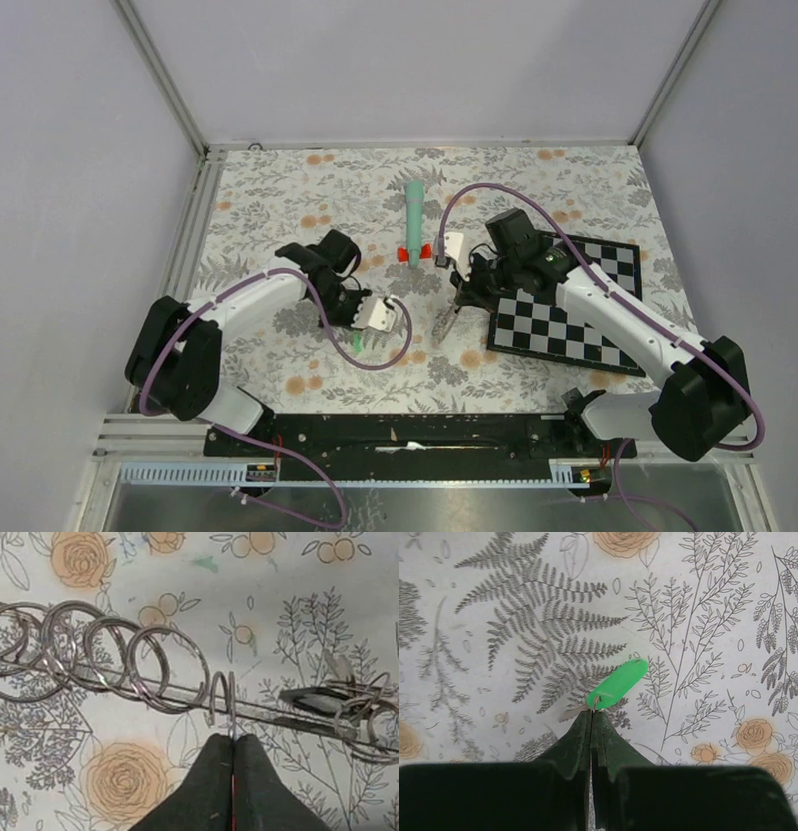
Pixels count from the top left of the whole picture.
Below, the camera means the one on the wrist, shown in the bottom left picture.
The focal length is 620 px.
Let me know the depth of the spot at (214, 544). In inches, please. 11 inches
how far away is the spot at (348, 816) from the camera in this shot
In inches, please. 11 inches
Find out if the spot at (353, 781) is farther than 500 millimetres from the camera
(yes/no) no
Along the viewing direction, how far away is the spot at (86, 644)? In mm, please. 286 millimetres
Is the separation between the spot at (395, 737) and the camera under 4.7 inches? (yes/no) no
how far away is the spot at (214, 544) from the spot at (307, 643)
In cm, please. 6 centimetres
